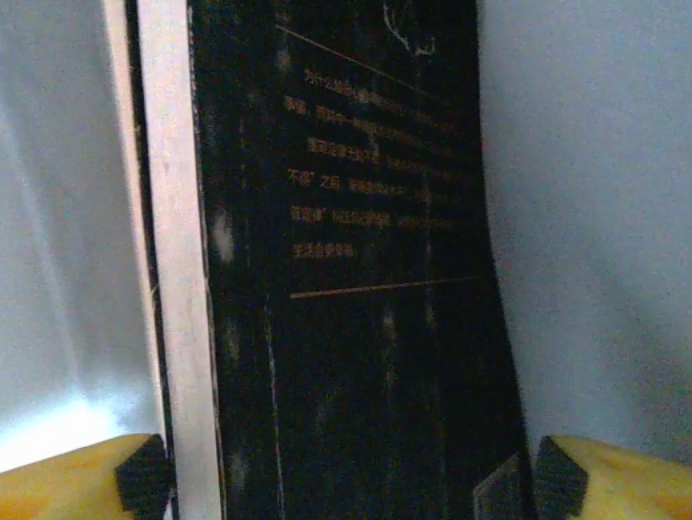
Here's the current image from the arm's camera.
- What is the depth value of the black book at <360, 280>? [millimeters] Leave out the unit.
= 107
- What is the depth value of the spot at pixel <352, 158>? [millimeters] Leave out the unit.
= 109
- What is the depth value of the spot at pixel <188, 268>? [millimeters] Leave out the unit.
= 82
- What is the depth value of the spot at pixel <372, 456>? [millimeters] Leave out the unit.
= 104
